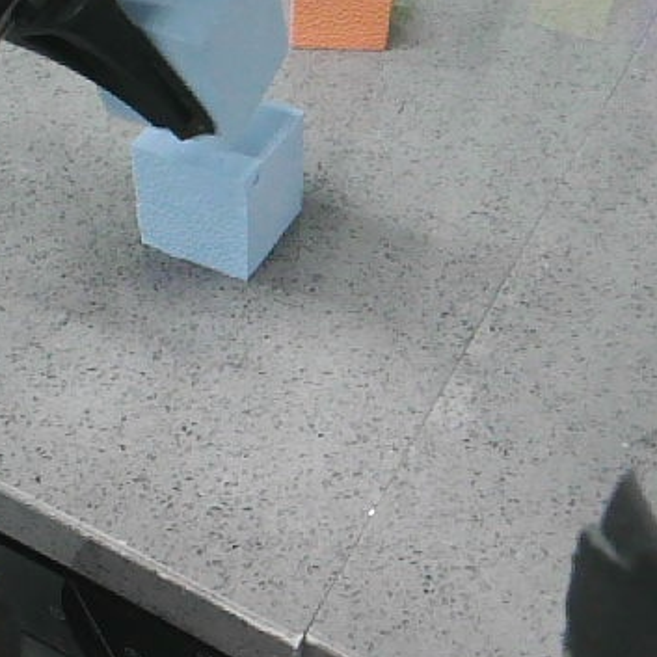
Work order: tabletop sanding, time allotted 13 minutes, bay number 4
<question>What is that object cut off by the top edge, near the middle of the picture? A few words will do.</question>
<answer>An orange block</answer>
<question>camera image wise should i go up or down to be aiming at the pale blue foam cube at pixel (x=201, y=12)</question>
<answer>up</answer>
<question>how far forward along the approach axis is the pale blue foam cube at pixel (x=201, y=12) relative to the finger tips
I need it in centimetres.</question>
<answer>26.1 cm</answer>
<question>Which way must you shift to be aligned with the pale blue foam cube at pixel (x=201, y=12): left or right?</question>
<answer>left</answer>
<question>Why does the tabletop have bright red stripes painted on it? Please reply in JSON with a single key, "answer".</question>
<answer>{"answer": "The tabletop has no red stripes; it is grey with dark speckles."}</answer>
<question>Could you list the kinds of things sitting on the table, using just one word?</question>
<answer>Blocks</answer>
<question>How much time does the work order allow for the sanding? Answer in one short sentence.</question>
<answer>The work order allows 13 minutes.</answer>
